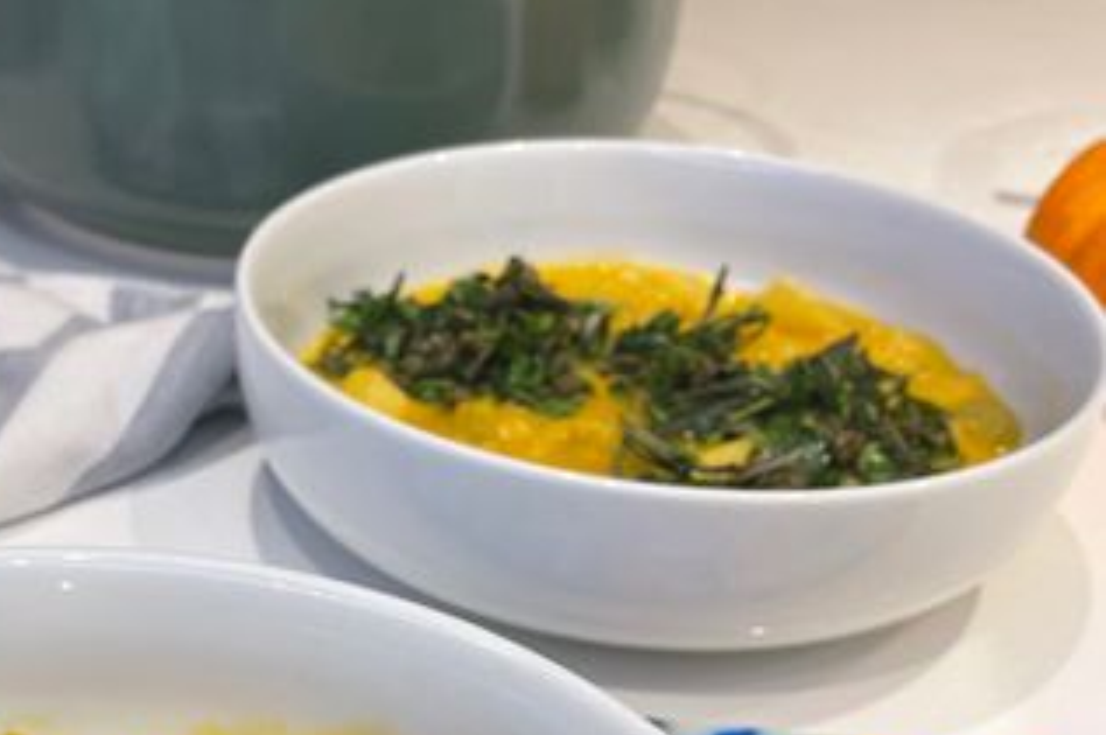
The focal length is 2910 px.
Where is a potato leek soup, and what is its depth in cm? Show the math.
Position in the image: (659, 376)
Opposite edges: (323, 334), (1016, 425)
Span in pixels = √((1016 − 323)² + (425 − 334)²) = 699 px
Physical span ≈ 14.6 cm
Distance from the camera = focal length × physical span ÷ span in pixels = 2910 × 14.6 ÷ 699 = 60.8 cm
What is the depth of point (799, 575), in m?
0.525
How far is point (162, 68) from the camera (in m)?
0.638
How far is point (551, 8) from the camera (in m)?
0.651
